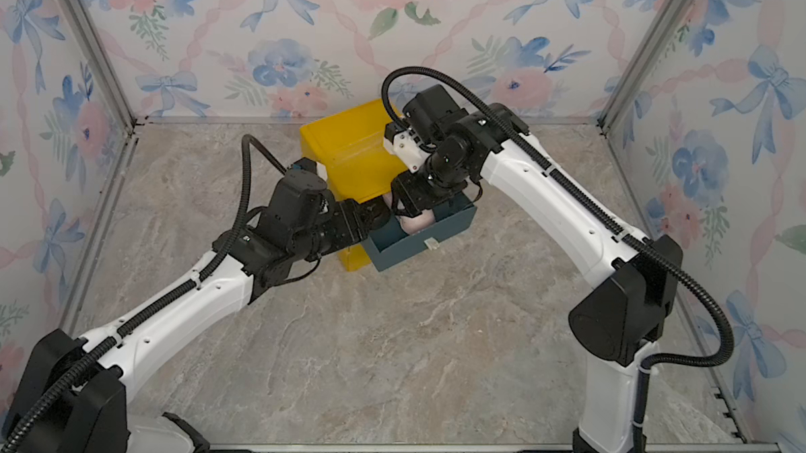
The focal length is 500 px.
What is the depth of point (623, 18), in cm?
105.6
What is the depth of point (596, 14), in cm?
105.4
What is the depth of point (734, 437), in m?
0.81
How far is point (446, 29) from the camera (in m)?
1.08
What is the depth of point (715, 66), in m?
0.93
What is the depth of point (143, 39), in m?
1.10
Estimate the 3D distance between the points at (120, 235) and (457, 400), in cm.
72.4
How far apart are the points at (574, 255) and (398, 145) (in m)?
0.33
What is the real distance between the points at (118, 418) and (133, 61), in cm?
89.7
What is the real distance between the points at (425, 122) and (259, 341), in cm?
49.9
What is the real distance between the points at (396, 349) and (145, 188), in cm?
63.6
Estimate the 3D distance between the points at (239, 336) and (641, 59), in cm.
102.1
